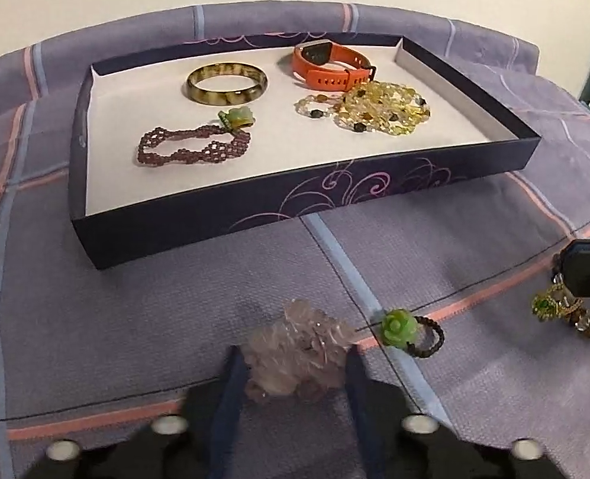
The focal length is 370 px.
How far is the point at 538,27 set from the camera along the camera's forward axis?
474 millimetres

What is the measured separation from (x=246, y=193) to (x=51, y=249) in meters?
0.101

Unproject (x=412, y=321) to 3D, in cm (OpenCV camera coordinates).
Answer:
(4.6, 3.2, 13.5)

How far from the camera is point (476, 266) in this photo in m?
0.170

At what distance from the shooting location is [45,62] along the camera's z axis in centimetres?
25.4

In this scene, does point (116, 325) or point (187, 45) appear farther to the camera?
point (187, 45)

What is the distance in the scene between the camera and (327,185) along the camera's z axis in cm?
16.9

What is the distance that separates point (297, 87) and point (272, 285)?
0.182 m

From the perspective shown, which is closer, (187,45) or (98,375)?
(98,375)

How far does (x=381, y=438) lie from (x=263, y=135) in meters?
0.189

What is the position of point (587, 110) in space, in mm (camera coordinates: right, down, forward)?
(443, -207, 395)

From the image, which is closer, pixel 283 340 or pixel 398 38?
pixel 283 340

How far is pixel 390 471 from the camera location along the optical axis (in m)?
0.062

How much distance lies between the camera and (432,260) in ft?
0.555

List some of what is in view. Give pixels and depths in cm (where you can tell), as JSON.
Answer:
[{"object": "green rose ring", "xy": [409, 332]}, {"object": "maroon bracelet", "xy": [192, 146]}, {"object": "tortoiseshell bangle", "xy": [226, 82]}, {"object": "navy tray", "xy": [290, 214], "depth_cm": 17.4}, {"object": "orange watch", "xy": [329, 63]}, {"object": "pale pink crystal bracelet", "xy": [299, 347]}]

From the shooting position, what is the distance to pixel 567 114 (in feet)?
1.154

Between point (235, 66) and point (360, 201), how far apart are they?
169 millimetres

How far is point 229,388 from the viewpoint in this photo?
0.298 ft
